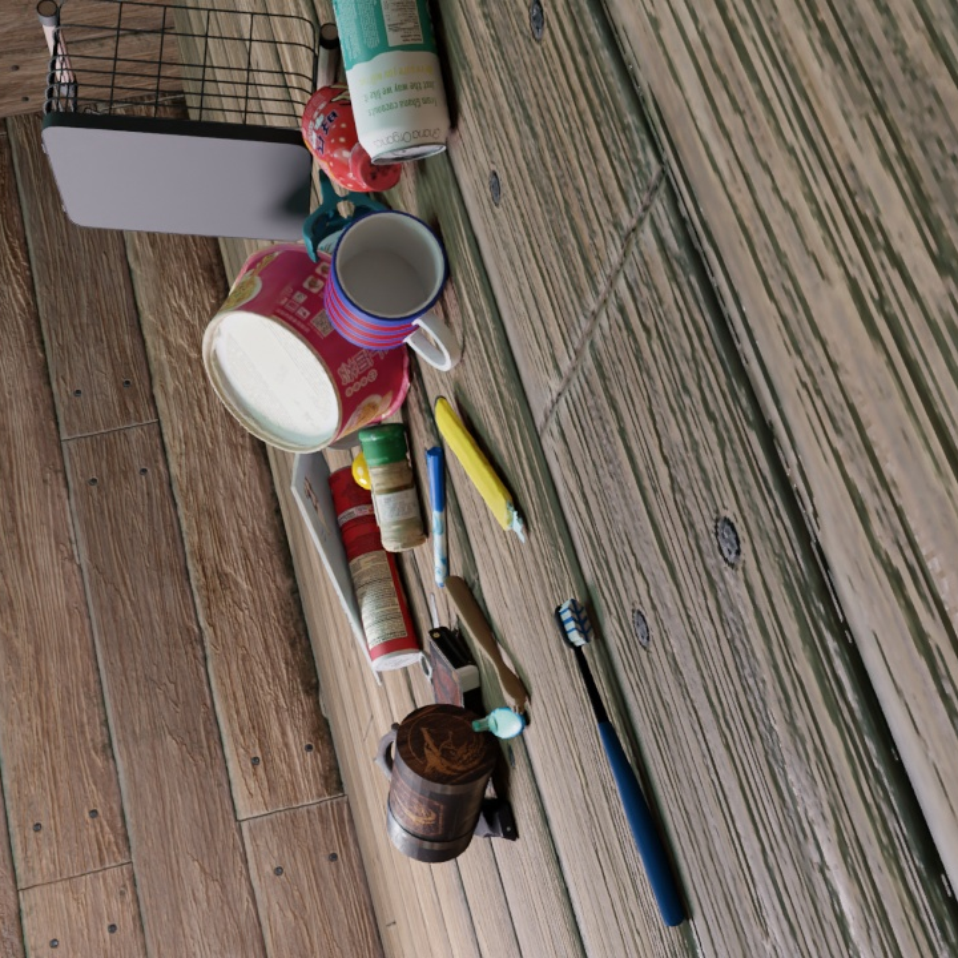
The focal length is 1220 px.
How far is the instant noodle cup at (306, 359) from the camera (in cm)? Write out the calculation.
Edge pixels: (252, 255), (397, 412)
Physical size parallel to the image plane ≈ 17.7 cm
Size in pixels = √((397 - 252)² + (412 - 255)²) = 214 px
Depth = focal length · physical size / size in pixels = 1220 · 17.7 / 214 = 100.9 cm
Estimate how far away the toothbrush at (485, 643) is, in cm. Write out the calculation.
Edge pixels: (450, 575), (525, 712)
Physical size parallel to the image plane ≈ 11.4 cm
Size in pixels = √((525 - 450)² + (712 - 575)²) = 156 px
Depth = focal length · physical size / size in pixels = 1220 · 11.4 / 156 = 89.2 cm
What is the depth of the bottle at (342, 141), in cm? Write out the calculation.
Edge pixels: (315, 91), (385, 191)
Physical size parallel to the image plane ≈ 8.5 cm
Size in pixels = √((385 - 315)² + (191 - 91)²) = 122 px
Depth = focal length · physical size / size in pixels = 1220 · 8.5 / 122 = 85.0 cm
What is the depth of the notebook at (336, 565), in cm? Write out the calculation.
Edge pixels: (319, 452), (364, 658)
Physical size parallel to the image plane ≈ 22.7 cm
Size in pixels = √((364 - 319)² + (658 - 452)²) = 211 px
Depth = focal length · physical size / size in pixels = 1220 · 22.7 / 211 = 131.3 cm
